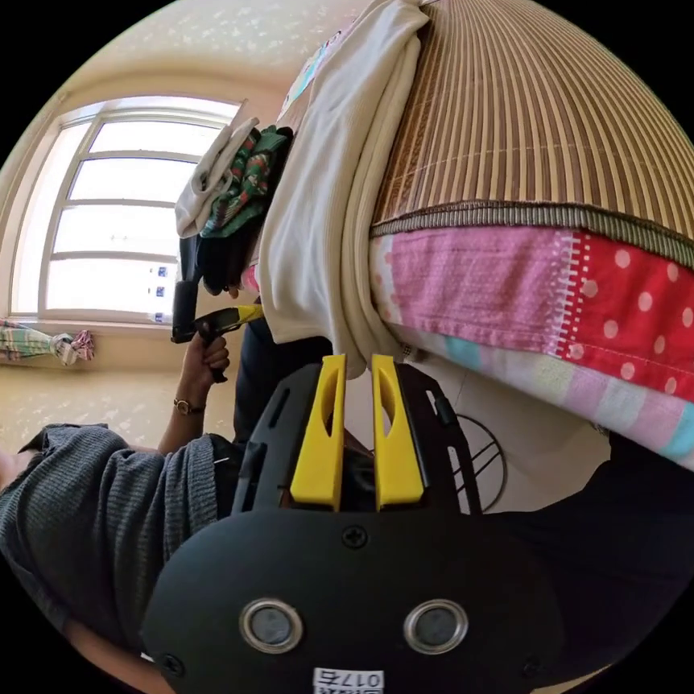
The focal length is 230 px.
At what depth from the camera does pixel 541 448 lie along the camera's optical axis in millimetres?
489

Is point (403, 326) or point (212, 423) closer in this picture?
point (403, 326)

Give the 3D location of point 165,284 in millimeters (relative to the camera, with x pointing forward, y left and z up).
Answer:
(1331, 1339, 481)

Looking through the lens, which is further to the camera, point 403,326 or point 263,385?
point 263,385

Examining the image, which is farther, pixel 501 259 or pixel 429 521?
pixel 501 259

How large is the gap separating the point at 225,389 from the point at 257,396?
1.297m

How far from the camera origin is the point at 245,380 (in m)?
0.450

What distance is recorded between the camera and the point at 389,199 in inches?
6.35

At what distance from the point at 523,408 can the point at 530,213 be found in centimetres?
71.2

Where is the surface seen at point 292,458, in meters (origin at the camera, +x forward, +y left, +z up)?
(0.066, 0.018, -0.036)

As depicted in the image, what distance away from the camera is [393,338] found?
0.226m

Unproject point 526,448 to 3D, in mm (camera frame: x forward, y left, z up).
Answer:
(525, -566, -308)

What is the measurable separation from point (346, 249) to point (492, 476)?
83.0 cm

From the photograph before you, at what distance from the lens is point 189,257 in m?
0.717

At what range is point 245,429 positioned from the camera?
41.0 cm

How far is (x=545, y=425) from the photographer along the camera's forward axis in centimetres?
49.1

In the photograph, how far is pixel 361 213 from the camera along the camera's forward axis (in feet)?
0.572

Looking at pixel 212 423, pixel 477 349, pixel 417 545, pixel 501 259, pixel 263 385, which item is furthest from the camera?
pixel 212 423

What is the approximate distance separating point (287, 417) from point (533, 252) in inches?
5.31

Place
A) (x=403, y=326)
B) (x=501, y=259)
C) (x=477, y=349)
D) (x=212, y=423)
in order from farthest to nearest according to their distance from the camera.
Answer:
(x=212, y=423)
(x=403, y=326)
(x=477, y=349)
(x=501, y=259)

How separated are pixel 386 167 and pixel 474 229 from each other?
124 mm

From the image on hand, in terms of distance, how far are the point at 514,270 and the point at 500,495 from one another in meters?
0.836

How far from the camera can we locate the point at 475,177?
0.322 feet
